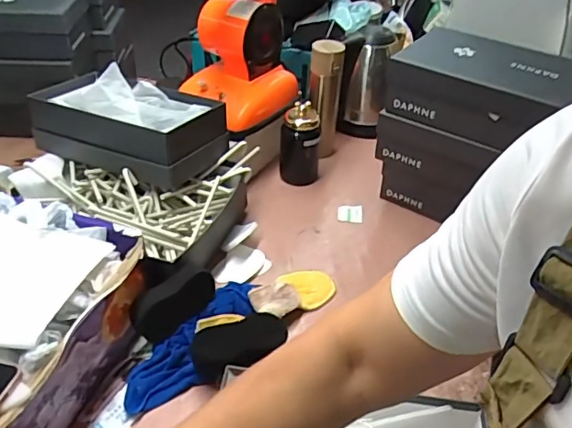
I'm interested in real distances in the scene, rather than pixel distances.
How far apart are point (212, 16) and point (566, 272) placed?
0.867m

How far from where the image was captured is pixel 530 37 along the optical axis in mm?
1093

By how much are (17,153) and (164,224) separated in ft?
1.782

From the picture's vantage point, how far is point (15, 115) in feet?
3.591

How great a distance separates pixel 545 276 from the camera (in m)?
0.261

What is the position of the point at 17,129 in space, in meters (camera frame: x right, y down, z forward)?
(-0.577, -0.183, 1.120)

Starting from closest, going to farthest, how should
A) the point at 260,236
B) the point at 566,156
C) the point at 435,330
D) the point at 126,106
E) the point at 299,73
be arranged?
the point at 566,156 < the point at 435,330 < the point at 126,106 < the point at 260,236 < the point at 299,73

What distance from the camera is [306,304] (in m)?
0.785

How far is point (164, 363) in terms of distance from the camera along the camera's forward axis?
69.5 centimetres

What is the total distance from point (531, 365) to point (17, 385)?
1.564 ft

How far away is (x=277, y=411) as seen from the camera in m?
0.404

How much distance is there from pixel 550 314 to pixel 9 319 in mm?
663

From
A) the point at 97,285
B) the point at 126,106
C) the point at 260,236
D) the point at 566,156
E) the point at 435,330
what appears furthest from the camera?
the point at 260,236

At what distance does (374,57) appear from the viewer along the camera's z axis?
3.726 ft

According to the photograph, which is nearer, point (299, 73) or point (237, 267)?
point (237, 267)

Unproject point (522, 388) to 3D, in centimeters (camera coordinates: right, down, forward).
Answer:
(12.7, 9.4, 28.0)

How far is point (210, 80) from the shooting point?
0.965 metres

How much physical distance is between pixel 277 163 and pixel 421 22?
645mm

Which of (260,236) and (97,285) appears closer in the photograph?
(97,285)

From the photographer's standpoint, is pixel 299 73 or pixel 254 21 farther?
pixel 299 73

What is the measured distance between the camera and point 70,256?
0.695 meters

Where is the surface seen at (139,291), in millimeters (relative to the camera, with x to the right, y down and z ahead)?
(-201, 106, 712)

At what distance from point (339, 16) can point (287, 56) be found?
0.577 feet
